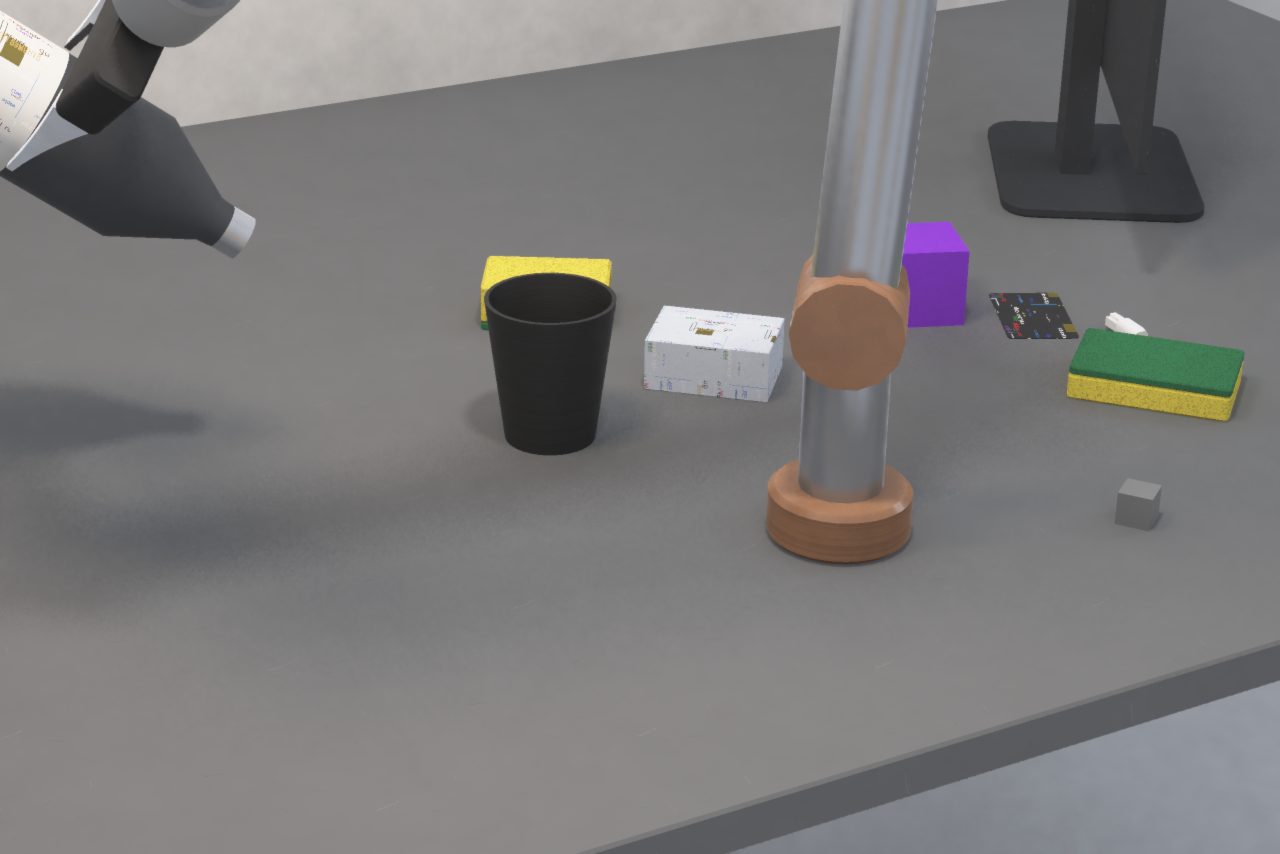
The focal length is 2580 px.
Prompt: Find the depth of the box at 714,353. [metres]
Response: Its depth is about 1.81 m.

Prompt: Which of the sponge at 1156,374 or the monitor at 1101,160 is the shorter distance from the camera?
Response: I'd say the sponge.

Prompt: From the camera, how far is point 505,258 (metres)?
Response: Around 1.96 m.

